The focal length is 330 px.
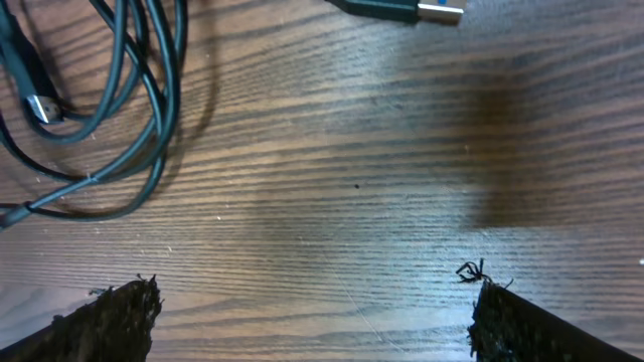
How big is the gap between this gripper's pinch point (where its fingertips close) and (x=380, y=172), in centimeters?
5.1

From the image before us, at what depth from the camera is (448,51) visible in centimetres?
10.0

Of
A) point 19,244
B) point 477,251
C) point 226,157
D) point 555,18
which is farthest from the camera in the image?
point 19,244

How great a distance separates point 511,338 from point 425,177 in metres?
0.055

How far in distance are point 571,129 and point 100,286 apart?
260 millimetres

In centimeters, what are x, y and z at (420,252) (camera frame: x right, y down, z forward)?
(3.9, 2.8, 12.6)

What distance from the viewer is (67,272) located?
0.218 m

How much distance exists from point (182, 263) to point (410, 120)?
0.457 ft

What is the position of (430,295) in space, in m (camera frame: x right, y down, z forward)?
(0.045, 0.046, 0.130)

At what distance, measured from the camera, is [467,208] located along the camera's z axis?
114 millimetres

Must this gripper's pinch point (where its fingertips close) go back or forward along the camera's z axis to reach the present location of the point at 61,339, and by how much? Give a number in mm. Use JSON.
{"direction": "back", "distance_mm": 34}

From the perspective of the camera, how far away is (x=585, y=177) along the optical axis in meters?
0.099

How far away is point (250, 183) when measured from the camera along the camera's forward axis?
0.466 ft

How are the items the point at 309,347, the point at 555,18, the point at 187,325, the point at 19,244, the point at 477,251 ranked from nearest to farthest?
the point at 555,18 < the point at 477,251 < the point at 309,347 < the point at 187,325 < the point at 19,244

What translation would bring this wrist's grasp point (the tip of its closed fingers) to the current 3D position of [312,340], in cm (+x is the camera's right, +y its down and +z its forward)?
(-0.3, 4.5, 6.7)

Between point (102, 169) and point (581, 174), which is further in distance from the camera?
point (102, 169)

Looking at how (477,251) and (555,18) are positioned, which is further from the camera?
(477,251)

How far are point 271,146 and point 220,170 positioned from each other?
0.029 metres

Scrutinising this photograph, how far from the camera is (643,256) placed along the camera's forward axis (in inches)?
3.96

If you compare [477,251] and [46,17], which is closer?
[477,251]

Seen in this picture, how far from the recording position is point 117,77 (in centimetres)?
13.6

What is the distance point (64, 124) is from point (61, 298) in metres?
0.141

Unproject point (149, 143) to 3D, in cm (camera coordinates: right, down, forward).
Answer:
(-8.0, -1.7, 15.3)

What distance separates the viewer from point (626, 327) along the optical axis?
10.9cm

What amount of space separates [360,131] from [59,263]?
22.8cm

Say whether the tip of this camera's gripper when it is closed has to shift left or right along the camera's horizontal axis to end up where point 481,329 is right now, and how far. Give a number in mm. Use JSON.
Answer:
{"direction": "right", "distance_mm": 47}

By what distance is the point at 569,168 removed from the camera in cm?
9.9
